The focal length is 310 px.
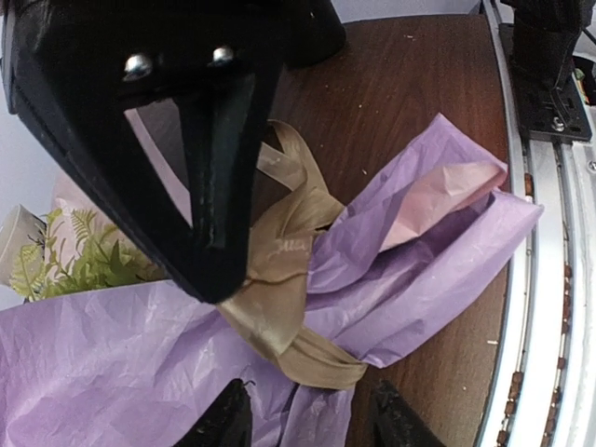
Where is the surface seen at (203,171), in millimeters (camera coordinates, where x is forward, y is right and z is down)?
(78, -27, -16)

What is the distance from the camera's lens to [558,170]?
0.19m

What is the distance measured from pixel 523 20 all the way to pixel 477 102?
0.307ft

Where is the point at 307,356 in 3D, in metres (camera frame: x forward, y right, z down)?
(0.108, 0.001, 0.045)

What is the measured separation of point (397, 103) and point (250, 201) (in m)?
0.26

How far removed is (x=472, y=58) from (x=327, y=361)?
0.34 metres

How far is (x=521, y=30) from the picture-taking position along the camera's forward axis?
190mm

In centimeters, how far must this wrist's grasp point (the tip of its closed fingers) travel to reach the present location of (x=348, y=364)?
3.3

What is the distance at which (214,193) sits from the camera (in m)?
0.08

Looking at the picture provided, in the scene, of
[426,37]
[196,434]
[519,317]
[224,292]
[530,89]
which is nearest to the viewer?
[196,434]

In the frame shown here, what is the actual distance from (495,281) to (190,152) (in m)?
0.19

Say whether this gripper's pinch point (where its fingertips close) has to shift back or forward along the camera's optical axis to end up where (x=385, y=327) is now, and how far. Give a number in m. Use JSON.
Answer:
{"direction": "forward", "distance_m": 0.025}

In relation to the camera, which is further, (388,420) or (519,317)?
(519,317)

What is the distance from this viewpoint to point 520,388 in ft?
0.47

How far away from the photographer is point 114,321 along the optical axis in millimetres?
141

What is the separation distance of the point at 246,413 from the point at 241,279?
0.05m

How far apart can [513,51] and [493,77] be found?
0.04m

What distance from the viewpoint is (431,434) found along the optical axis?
0.195 feet

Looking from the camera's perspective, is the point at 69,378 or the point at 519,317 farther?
the point at 519,317

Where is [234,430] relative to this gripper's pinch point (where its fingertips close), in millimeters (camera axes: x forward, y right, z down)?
(-19, -21, 2)

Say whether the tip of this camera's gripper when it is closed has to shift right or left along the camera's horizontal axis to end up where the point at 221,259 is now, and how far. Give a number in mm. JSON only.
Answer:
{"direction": "left", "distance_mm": 23}

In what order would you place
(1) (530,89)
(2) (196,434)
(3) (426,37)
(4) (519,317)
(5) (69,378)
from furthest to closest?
(3) (426,37), (1) (530,89), (4) (519,317), (5) (69,378), (2) (196,434)

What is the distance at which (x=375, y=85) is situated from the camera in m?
0.31

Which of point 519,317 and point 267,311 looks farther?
point 519,317

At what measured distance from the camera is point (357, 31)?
1.245ft

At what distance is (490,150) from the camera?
221 millimetres

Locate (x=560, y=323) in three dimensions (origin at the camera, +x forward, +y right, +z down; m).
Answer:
(0.148, 0.161, 0.057)
